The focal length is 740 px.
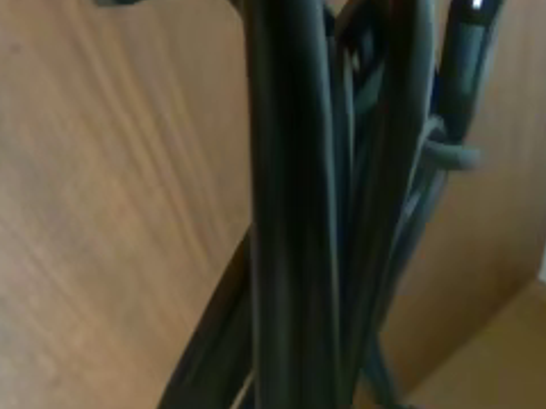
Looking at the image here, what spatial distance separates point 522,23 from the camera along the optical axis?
558 mm

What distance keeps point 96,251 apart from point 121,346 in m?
0.093

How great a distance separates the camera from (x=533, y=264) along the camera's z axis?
38.11 inches

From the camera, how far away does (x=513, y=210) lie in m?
0.791

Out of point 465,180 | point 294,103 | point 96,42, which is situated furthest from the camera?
point 465,180

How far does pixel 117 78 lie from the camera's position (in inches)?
13.59

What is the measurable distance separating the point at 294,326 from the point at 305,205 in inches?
0.48

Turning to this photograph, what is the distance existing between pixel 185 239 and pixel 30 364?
11.2cm

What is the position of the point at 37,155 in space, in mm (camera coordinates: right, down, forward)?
(-106, -22, 342)

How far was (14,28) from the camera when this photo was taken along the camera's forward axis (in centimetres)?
29.9

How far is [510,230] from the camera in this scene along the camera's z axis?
0.822 m

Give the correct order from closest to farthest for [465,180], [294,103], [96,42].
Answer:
1. [294,103]
2. [96,42]
3. [465,180]

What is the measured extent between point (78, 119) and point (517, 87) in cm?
40.6

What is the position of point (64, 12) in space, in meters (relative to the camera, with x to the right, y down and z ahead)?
(-0.084, -0.078, 0.308)

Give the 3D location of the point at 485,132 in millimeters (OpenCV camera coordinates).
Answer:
(184, -61, 629)

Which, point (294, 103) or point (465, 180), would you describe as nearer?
point (294, 103)

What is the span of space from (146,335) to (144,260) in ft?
0.230

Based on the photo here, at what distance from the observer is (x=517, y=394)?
0.950 meters

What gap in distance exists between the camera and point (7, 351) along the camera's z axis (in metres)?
0.405

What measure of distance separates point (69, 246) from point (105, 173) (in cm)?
4.5

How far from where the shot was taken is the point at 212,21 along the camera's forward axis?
361 millimetres

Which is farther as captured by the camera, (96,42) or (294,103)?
(96,42)
